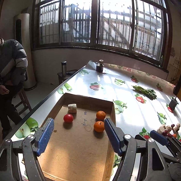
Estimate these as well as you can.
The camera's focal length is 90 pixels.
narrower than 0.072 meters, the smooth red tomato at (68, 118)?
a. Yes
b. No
a.
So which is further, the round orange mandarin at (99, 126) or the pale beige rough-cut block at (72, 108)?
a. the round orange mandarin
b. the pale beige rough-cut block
b.
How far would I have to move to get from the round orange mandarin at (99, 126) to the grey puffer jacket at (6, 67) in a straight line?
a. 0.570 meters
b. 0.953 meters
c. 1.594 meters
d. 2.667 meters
b.
